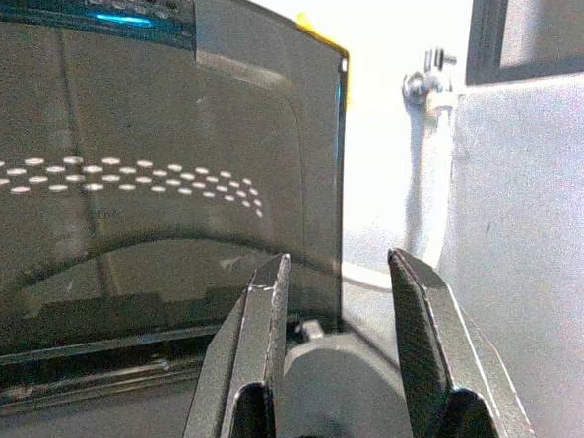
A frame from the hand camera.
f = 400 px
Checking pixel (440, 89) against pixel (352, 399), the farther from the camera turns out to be pixel (440, 89).
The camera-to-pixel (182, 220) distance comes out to 337 millimeters.
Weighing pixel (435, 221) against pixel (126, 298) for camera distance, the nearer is pixel (126, 298).
